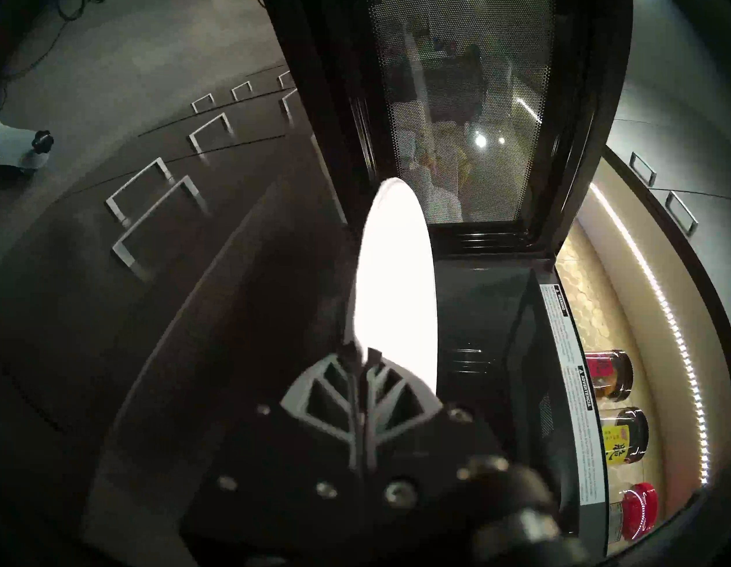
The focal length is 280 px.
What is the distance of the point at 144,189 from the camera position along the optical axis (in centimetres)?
31.5

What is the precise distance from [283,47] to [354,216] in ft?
0.678

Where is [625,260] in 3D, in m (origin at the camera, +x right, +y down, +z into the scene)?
(0.711, -0.061, 0.670)

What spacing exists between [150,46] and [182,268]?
4.159 feet

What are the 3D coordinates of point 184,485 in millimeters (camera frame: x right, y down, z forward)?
(-99, 111, 131)

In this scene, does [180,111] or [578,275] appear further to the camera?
[180,111]

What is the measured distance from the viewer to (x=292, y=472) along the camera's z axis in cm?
5.7

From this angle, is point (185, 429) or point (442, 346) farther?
point (442, 346)

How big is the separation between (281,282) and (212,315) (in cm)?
8.1

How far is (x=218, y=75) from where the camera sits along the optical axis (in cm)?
115.4

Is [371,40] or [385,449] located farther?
[371,40]

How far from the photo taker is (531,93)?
0.744 feet

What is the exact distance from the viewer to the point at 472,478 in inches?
2.13

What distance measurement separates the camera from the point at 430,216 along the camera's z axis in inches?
15.39

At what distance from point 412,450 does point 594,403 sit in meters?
0.329

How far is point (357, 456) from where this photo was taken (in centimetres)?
6.2

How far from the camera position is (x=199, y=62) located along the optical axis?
1.033 metres

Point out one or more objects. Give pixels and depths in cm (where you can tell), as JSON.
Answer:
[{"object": "door", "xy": [459, 114], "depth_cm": 26.1}, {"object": "plate", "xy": [393, 275]}]
